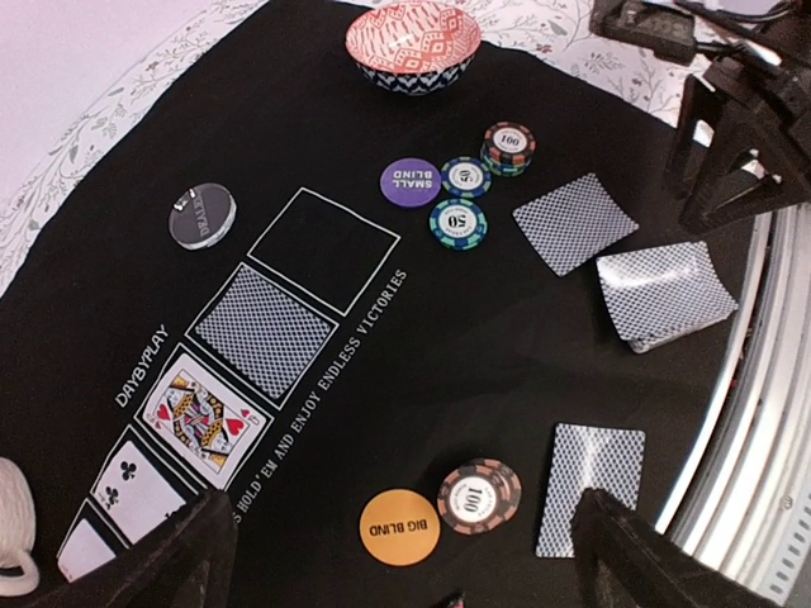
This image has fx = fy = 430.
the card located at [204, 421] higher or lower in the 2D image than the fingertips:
higher
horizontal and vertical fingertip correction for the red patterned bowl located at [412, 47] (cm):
right 0.8, up 14.8
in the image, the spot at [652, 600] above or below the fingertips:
below
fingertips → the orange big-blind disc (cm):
16.6
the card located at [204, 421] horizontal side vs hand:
left
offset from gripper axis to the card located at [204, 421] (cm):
left 13.5, down 10.2
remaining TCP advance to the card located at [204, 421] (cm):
14.1
